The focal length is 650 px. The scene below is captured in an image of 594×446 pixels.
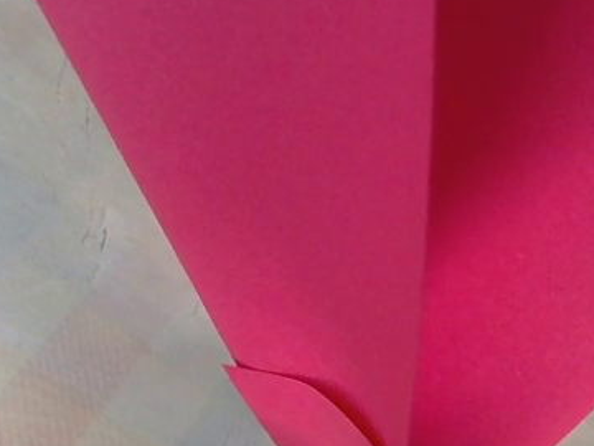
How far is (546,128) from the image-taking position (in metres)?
0.088

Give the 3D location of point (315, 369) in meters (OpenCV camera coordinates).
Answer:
(0.005, 0.034, 0.150)

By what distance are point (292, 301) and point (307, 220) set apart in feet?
0.084

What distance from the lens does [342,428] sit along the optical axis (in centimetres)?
15.5

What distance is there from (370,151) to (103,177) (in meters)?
0.068

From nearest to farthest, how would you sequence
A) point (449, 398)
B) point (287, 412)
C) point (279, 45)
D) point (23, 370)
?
point (279, 45) → point (449, 398) → point (287, 412) → point (23, 370)

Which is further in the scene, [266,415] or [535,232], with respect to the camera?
[266,415]

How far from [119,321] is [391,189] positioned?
10.9cm

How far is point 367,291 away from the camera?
0.125 metres

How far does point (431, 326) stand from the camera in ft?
0.398

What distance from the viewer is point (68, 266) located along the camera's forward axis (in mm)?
180

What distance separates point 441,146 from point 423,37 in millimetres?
17

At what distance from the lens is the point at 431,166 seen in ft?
0.329

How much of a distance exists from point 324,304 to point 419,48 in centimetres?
6.2

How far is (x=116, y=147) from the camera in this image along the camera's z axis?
0.454 feet

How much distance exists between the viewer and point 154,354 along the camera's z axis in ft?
0.631

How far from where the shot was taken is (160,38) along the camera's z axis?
0.110 metres

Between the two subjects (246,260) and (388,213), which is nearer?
(388,213)

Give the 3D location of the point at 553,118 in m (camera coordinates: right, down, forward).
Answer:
(0.036, -0.015, 0.087)

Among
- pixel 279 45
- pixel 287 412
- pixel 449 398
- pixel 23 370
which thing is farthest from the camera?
pixel 23 370

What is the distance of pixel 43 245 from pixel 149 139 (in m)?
0.065

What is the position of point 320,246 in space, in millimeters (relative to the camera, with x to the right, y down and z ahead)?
(5, 5, 125)

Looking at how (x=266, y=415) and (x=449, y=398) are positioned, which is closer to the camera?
(x=449, y=398)
